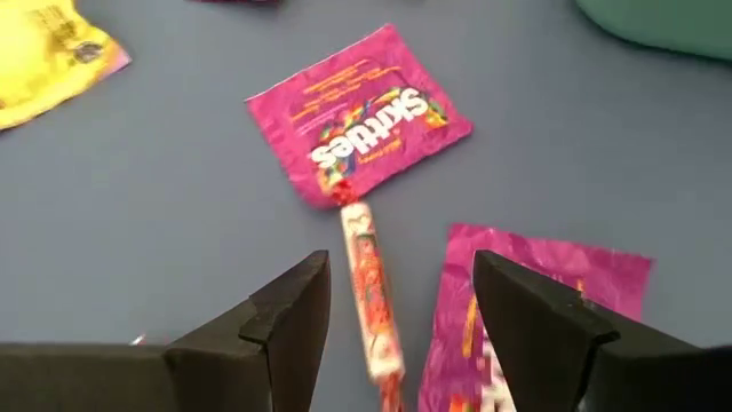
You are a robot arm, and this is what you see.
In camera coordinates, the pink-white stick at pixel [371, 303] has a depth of 13.4 centimetres.
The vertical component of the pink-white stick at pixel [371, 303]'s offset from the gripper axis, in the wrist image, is 2.2 centimetres down.
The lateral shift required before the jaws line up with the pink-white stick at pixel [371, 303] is 0.9 centimetres left.
